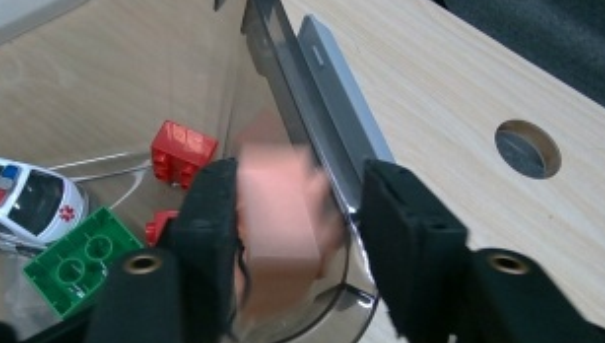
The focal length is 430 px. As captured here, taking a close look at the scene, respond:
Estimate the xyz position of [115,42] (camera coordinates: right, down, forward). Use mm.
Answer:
(-90, -62, 198)

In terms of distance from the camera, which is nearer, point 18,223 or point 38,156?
point 18,223

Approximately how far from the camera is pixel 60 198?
20.7 centimetres

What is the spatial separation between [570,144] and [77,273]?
0.344m

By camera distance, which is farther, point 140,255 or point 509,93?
point 509,93

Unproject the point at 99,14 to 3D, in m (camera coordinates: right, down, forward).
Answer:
(-0.090, -0.070, 0.181)

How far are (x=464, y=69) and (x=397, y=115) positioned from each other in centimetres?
8.1

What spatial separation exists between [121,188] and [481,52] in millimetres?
302

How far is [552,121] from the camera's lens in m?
0.345

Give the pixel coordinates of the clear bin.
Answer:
(46, 58)

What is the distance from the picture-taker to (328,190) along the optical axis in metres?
0.110

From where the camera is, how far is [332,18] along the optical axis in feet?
1.141

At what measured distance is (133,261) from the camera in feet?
0.219

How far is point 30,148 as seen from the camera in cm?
24.2

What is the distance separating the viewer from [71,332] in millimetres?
61

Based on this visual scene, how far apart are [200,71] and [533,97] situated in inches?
10.67

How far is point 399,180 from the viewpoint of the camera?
9.0cm

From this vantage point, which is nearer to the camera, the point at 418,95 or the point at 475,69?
the point at 418,95
